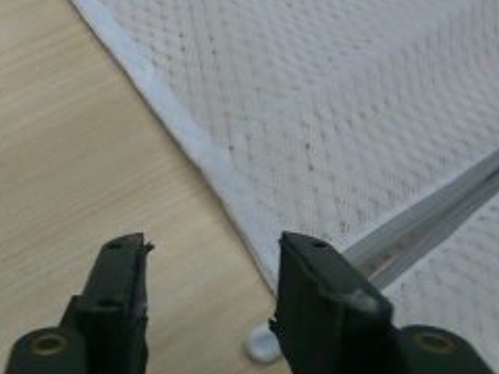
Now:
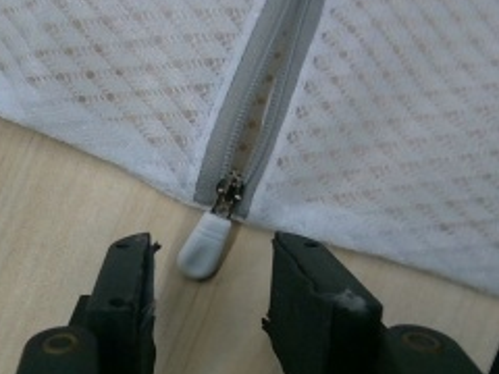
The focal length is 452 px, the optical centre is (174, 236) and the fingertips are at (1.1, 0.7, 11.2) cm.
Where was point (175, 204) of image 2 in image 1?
[270, 295]
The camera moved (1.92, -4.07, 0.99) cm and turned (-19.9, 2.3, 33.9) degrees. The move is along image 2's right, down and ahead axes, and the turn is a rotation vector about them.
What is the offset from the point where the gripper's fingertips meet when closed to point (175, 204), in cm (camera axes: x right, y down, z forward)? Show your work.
Same point in image 1: (270, 295)
Lens distortion: small
Corrected for the turn = (270, 295) rotated by (19.9, -2.3, -33.9) degrees = (226, 84)
Shift in y = 84 − 204 = -120 px
Pixels from centre = 84 − 236 = -152 px
Depth = (focal length × move down − pixels from centre × move ahead) / shift = (452 × (-4.07) − (-152) × 0.99) / (-120) = (-1839.64 − (-150.48)) / (-120) = -1689.16 / (-120) = 14.1 cm
Right of the camera = (x − centre x) × depth / focal length = (175 − 174) × 14.1 / 452 = 0.0 cm
Down from the camera = (y − centre y) × depth / focal length = (204 − 236) × 14.1 / 452 = -1.0 cm
Offset = (right, down, depth) − fingertips = (0.0, -1.0, 14.1) − (1.1, 0.7, 11.2) = (-1.1, -1.7, 2.9) cm
Would closing now pinch that exact spot? no
